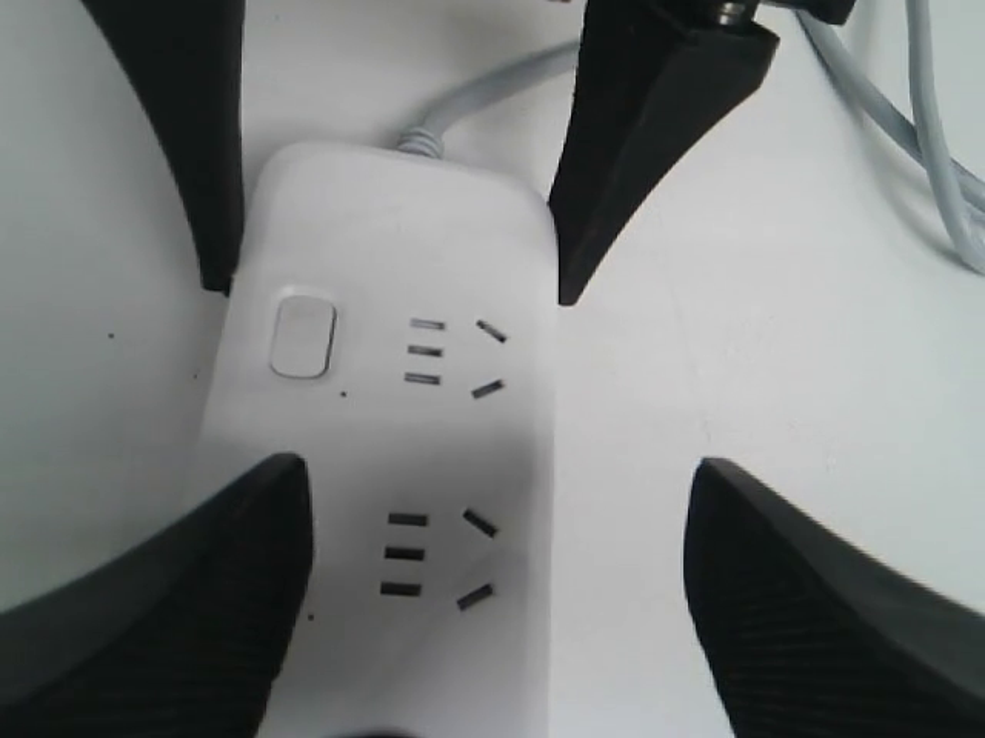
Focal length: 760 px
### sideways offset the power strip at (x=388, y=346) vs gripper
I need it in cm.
Left 2.2 centimetres

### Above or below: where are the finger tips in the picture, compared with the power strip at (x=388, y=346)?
Below

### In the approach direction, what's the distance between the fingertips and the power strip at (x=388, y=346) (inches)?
Around 1.7 inches

